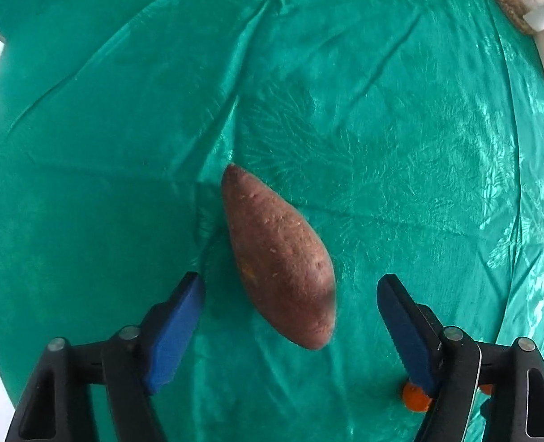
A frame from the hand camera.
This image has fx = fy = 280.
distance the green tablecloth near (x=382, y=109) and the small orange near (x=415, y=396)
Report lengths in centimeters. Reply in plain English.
Somewhere around 18.0 cm.
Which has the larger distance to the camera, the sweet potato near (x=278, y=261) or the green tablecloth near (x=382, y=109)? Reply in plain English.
It would be the green tablecloth.
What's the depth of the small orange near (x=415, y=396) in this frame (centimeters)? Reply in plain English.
It's about 13.3 cm away.
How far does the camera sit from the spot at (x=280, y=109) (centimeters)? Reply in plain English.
13.3 cm from the camera.
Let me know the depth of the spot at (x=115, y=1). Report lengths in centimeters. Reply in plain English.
Its depth is about 11.5 cm.
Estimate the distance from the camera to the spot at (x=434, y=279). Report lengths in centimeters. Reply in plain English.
It's roughly 15.0 cm from the lens.
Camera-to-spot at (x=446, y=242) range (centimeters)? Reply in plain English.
15.0 cm, roughly.
